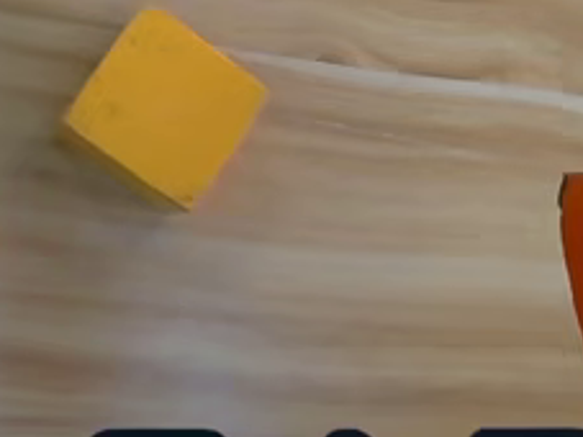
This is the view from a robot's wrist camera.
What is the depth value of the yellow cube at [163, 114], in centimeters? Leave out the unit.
25.6
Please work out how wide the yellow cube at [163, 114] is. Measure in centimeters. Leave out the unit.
4.0
